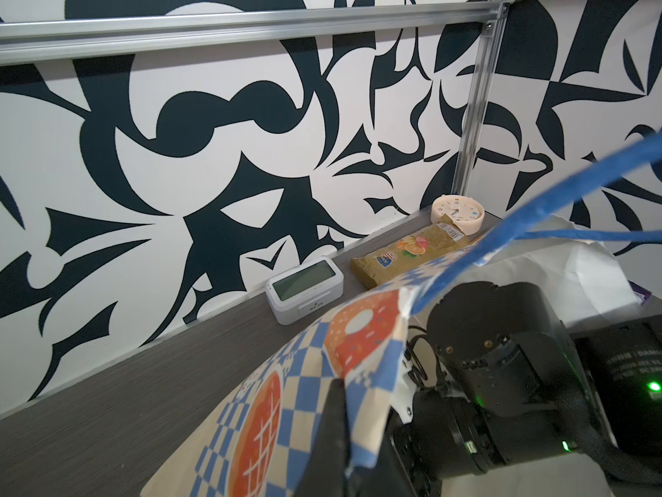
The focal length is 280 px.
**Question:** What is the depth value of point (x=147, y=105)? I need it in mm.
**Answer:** 376 millimetres

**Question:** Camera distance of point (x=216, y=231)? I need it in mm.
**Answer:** 510 millimetres

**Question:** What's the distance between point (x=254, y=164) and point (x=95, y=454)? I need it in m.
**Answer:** 0.432 metres

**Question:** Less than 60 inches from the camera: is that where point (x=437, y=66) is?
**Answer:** yes

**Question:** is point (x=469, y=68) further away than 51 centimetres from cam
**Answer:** yes

